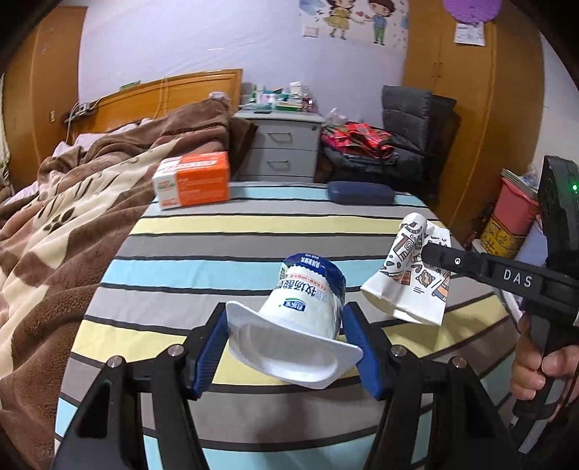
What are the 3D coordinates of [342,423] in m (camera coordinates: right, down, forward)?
(0.044, 0.137, 0.131)

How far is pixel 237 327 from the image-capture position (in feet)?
0.315

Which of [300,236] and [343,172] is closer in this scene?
[300,236]

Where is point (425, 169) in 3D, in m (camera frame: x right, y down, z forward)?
(0.609, -0.348, 0.790)

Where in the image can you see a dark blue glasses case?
(360, 192)

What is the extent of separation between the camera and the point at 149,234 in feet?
0.939

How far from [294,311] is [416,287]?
12.5cm

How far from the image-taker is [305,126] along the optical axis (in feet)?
2.872

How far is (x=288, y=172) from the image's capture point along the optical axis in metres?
1.015

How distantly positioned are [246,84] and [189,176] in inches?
46.21

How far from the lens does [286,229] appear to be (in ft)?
1.042

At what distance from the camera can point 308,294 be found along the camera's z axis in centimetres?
10.1

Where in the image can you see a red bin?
(514, 206)

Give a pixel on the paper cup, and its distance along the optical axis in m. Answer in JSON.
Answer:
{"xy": [409, 278], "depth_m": 0.165}

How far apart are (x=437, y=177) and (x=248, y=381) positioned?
3.776 ft

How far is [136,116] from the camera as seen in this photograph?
3.326ft

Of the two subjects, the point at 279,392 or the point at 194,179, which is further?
the point at 194,179

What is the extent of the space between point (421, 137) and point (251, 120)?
0.721 meters

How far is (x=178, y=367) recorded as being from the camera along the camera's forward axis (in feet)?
0.216

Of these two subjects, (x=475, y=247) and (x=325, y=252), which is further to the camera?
(x=475, y=247)

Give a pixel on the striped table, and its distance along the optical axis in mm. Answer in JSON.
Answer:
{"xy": [217, 231], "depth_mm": 301}

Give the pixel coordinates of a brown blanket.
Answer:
(54, 224)
